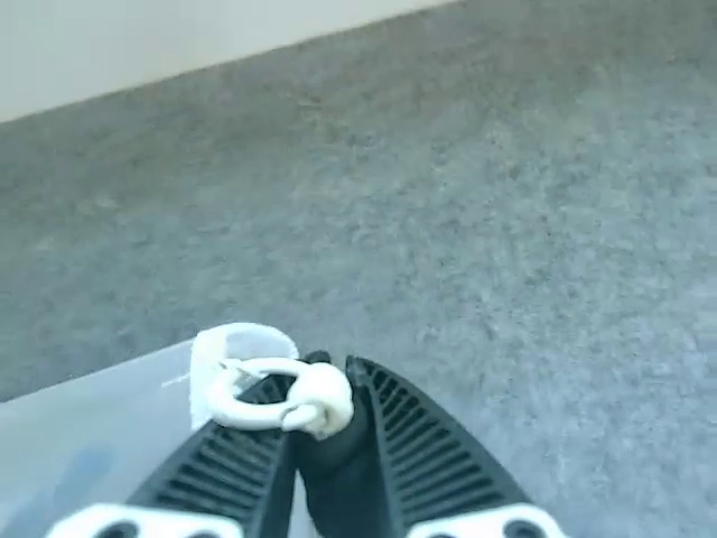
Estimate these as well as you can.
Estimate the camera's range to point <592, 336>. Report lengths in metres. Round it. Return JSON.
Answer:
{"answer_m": 0.21}
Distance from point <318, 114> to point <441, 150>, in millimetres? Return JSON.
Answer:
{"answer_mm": 77}
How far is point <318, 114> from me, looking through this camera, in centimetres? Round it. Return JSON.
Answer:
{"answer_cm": 29}
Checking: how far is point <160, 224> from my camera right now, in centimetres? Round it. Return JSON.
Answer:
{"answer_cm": 27}
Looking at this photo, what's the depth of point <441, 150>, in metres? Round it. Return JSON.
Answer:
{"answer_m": 0.27}
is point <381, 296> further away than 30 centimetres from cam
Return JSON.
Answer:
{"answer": false}
